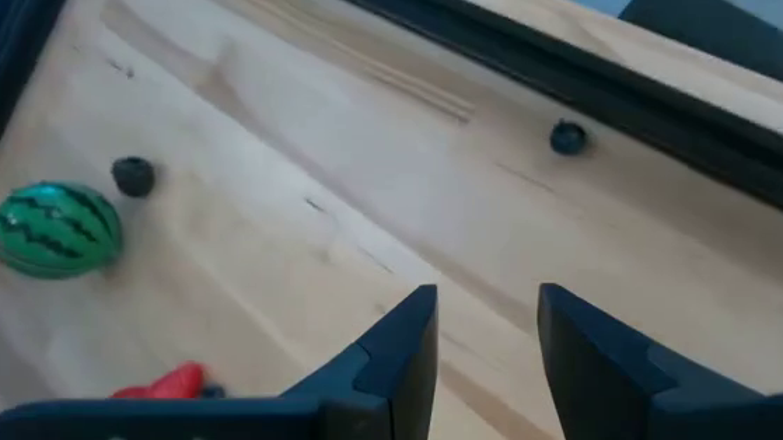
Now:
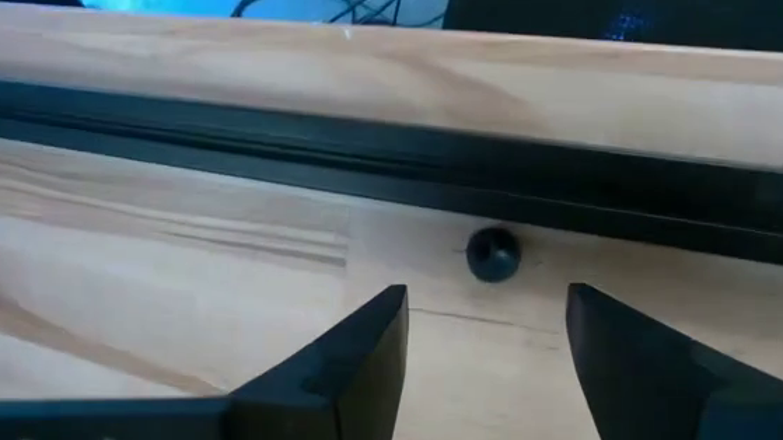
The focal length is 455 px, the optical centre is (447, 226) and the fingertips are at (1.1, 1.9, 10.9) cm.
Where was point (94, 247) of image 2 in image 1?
[309, 66]
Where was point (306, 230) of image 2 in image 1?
[452, 95]
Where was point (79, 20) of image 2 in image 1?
out of view
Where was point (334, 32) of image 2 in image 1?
out of view
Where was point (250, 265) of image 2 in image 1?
[406, 107]
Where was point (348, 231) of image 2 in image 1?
[479, 103]
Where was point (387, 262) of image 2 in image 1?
[495, 129]
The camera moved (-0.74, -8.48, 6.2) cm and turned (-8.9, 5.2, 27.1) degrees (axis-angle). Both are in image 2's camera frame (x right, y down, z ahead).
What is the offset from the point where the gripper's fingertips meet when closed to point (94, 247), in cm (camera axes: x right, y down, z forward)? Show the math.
Same point in image 1: (309, 66)
Lens distortion: small
Without the rotation = (309, 66) rotated by (8.9, -5.2, -27.1) degrees = (172, 77)
Shift in y = 77 - 247 = -170 px
Pixels from centre = 77 - 226 = -149 px
Depth = (focal length * move down - pixels from centre * move ahead) / shift = (455 * (-8.48) - (-149) * 6.2) / (-170) = (-3858.4 - (-923.8)) / (-170) = -2934.6 / (-170) = 17.3 cm
Right of the camera ≈ -13.6 cm
Down from the camera ≈ 0.8 cm
Offset = (right, down, depth) - fingertips = (-13.6, 0.8, 17.3) - (1.1, 1.9, 10.9) = (-14.7, -1.1, 6.4) cm
If I closed now, would that point be between the fingertips? no
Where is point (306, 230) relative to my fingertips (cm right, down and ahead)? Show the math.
Same point in image 1: (452, 95)
Lens distortion: small
Without the rotation = (452, 95) rotated by (8.9, -5.2, -27.1) degrees = (330, 38)
Shift in y = 38 - 230 = -192 px
Pixels from centre = 38 - 226 = -188 px
Depth = (focal length * move down - pixels from centre * move ahead) / shift = (455 * (-8.48) - (-188) * 6.2) / (-192) = (-3858.4 - (-1165.6)) / (-192) = -2692.8 / (-192) = 14.0 cm
Right of the camera = (x - centre x) * depth / focal length = (306 - 447) * 14.0 / 455 = -4.3 cm
Down from the camera = (y - centre y) * depth / focal length = (230 - 226) * 14.0 / 455 = 0.1 cm
Offset = (right, down, depth) - fingertips = (-4.3, 0.1, 14.0) - (1.1, 1.9, 10.9) = (-5.4, -1.8, 3.1) cm
If I closed now, would that point be between the fingertips? no
